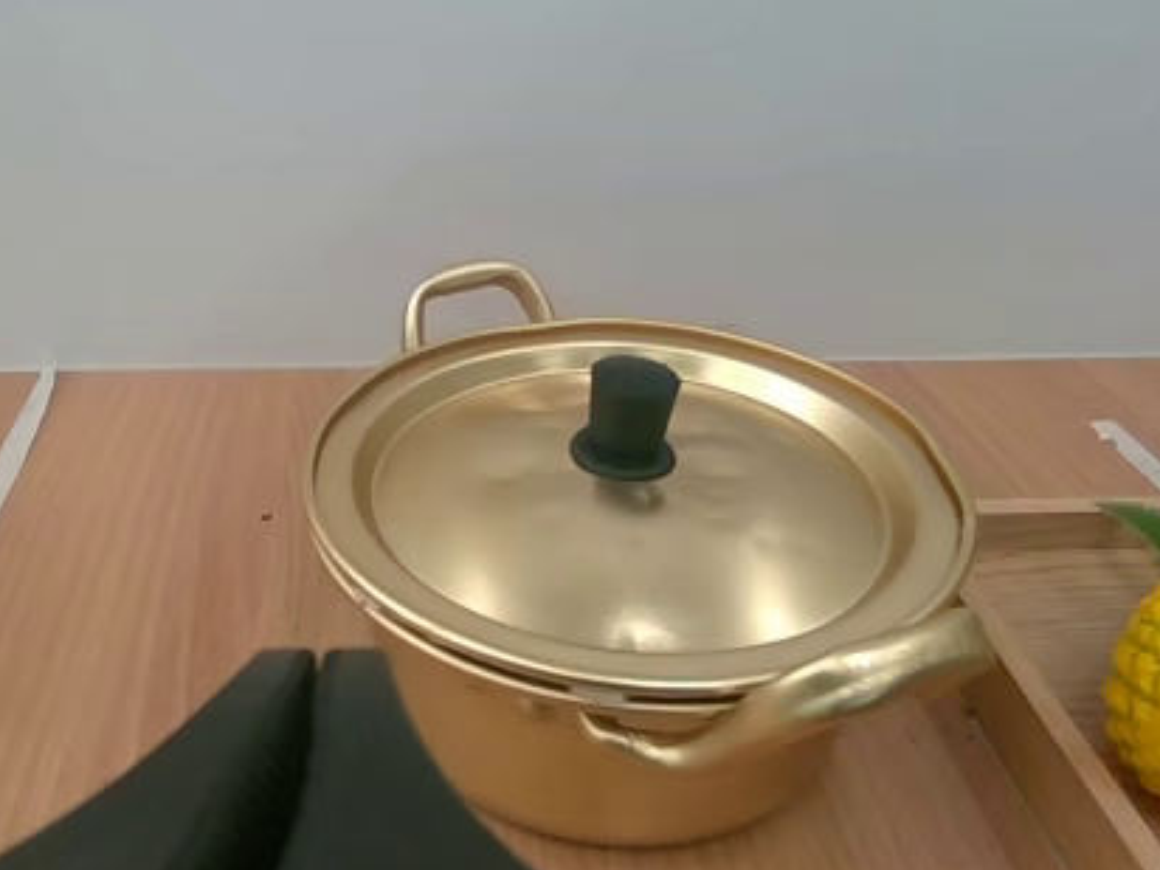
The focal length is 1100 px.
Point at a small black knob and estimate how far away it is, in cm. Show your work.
Position in the image: (623, 443)
Endpoints: (620, 480), (629, 356)
Apparent size = √((629 - 620)² + (480 - 356)²) = 124 px
True size ≈ 3.2 cm
Depth = focal length · true size / apparent size = 1100 · 3.2 / 124 = 28.4 cm
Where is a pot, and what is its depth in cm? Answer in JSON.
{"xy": [640, 553], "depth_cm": 25.9}
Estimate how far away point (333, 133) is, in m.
0.447
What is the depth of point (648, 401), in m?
0.271
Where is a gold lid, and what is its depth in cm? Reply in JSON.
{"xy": [803, 527], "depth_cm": 26.8}
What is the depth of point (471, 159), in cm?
45.4
